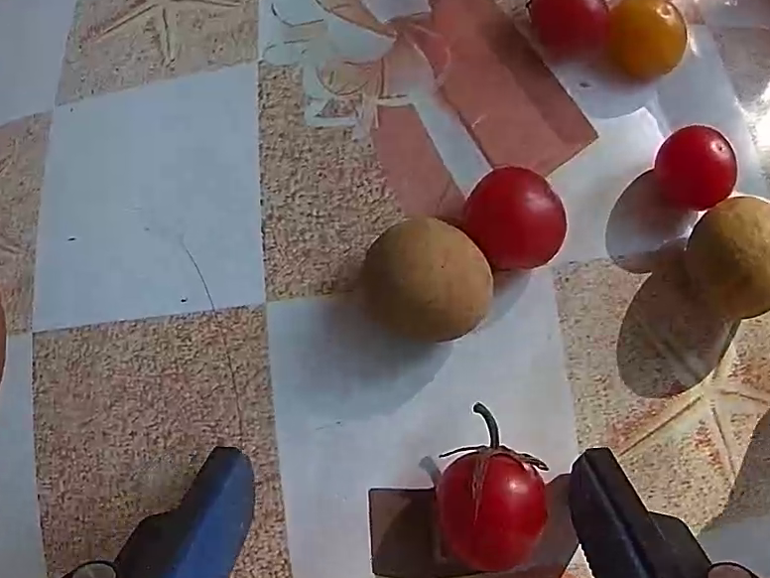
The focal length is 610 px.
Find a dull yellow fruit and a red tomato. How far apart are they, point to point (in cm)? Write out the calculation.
Dull yellow fruit: at (741, 253), depth ≈ 11.1 cm
Red tomato: at (515, 217), depth ≈ 11.9 cm
Gap across the image ≈ 4.7 cm
Depth gap = 11.9 - 11.1 = 0.8 cm
Straight-line distance = √(gap across the image² + depth gap²) = √(4.7² + 0.8²) = 4.8 cm
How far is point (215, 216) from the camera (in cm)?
14.0
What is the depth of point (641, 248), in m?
0.134
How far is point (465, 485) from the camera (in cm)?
10.7
